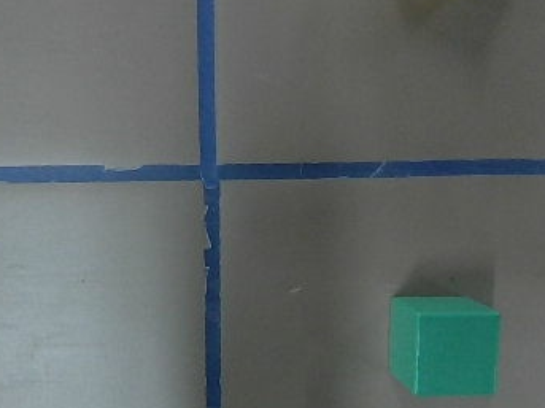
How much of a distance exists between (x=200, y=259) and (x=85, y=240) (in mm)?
71

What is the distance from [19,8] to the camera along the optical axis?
1.389 feet

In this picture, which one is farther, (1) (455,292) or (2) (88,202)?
(1) (455,292)

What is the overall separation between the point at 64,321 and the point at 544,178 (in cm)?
31.0

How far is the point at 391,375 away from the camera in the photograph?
1.545 ft

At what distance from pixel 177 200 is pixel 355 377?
0.159m

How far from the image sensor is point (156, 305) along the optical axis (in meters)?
0.446

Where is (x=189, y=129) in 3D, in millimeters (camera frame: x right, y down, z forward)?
(-49, -44, 442)

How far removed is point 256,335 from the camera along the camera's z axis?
457mm

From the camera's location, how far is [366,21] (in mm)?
454

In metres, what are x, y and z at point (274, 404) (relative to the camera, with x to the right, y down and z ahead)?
(0.001, 0.127, 0.461)

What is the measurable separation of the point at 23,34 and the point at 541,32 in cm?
30.8

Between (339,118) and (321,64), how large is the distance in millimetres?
34

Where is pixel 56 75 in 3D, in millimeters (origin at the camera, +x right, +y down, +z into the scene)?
(-126, -75, 429)

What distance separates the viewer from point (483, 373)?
427 millimetres

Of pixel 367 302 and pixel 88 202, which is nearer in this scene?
pixel 88 202

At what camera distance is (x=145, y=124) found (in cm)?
43.8

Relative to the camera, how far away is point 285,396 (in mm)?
462

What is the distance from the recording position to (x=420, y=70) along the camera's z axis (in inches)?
18.16

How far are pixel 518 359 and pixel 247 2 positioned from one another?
282 millimetres
